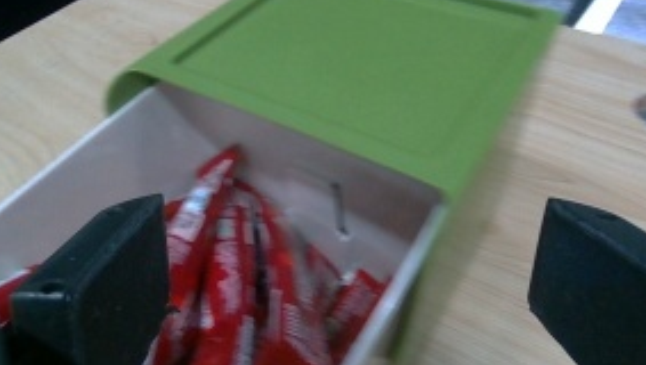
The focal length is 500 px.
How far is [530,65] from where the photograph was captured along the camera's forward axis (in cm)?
19.0

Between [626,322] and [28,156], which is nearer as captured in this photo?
[626,322]

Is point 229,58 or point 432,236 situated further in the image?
point 229,58

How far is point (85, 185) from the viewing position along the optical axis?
19.6 cm

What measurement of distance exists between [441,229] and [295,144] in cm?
8.9

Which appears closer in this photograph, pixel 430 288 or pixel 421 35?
pixel 430 288

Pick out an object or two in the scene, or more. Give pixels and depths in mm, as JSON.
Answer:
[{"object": "red sachets", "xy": [240, 318], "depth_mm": 165}]

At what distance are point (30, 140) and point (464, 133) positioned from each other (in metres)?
0.342

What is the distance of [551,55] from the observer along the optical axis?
420mm

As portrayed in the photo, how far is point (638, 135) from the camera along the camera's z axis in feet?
1.143

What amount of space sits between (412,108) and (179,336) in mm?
116

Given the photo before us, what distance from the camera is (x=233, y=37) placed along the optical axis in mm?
219

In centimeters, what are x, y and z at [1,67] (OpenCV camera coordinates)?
(-29.7, -10.7, 44.7)

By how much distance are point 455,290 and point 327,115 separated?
0.142m

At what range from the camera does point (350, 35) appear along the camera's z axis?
21.5cm

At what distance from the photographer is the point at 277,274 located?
6.89 inches

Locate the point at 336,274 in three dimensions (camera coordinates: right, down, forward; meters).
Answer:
(0.007, 0.048, 0.257)

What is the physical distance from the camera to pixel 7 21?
1.009m
